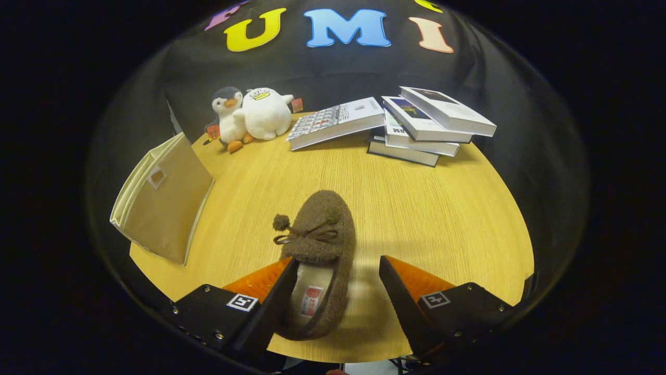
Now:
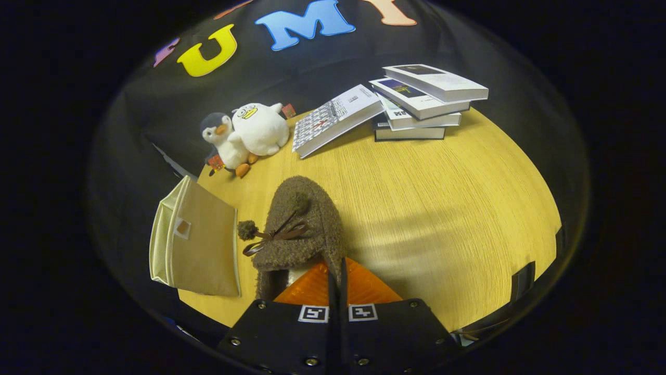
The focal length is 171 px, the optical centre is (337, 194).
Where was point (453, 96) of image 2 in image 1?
[457, 125]
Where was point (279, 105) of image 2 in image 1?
[290, 96]
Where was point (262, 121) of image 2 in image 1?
[269, 106]
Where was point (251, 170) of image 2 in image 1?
[242, 148]
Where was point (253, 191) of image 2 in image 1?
[236, 168]
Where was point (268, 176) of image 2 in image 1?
[255, 159]
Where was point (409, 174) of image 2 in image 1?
[388, 189]
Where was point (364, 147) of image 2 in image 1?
[354, 155]
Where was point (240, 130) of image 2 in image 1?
[246, 109]
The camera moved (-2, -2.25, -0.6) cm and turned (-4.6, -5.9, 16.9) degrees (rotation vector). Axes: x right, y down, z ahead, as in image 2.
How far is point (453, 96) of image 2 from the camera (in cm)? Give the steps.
Same point in image 1: (457, 125)
Lens distortion: too large to triangulate
Estimated depth ≈ 22.5 cm
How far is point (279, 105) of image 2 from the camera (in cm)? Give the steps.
Same point in image 1: (290, 96)
Lens distortion: too large to triangulate
Estimated depth ≈ 44.1 cm
